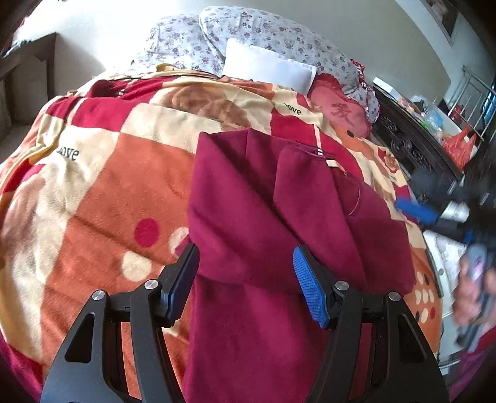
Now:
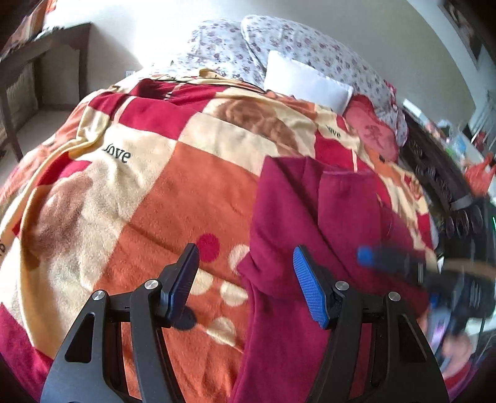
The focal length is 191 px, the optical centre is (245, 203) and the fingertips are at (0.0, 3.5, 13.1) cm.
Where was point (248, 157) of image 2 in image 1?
[188, 138]
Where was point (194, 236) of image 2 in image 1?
[133, 222]
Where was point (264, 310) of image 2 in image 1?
[206, 295]
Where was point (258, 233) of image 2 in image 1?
[195, 213]
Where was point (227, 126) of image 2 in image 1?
[169, 112]
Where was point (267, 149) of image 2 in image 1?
[209, 128]
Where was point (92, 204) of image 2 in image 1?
[44, 201]
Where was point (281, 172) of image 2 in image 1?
[217, 148]
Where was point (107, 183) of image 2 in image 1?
[57, 181]
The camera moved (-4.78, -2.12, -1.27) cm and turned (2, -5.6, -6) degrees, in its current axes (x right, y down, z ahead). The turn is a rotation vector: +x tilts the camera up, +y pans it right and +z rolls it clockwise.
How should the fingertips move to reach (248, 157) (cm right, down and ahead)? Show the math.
Match in image 1: (188, 138)
Lens distortion: too large to triangulate
Estimated depth: about 25.8 cm
Right of the camera = (x - centre x) * depth / focal length = (248 - 245) * 25.8 / 191 = 0.4 cm
Down from the camera = (y - centre y) * depth / focal length = (157 - 203) * 25.8 / 191 = -6.2 cm
From the fingertips = (right, down, depth) - fingertips = (0.4, -6.2, 25.8) - (0.0, 3.5, 13.1) = (0.4, -9.7, 12.7) cm
Between the fingers? no
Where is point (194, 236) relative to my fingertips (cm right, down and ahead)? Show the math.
Match in image 1: (133, 222)
Lens distortion: too large to triangulate
Estimated depth: about 20.2 cm
Right of the camera: about -5.6 cm
Down from the camera: about 3.7 cm
From the fingertips = (right, down, depth) - fingertips = (-5.6, 3.7, 20.2) - (0.0, 3.5, 13.1) = (-5.6, 0.2, 7.1) cm
Between the fingers? no
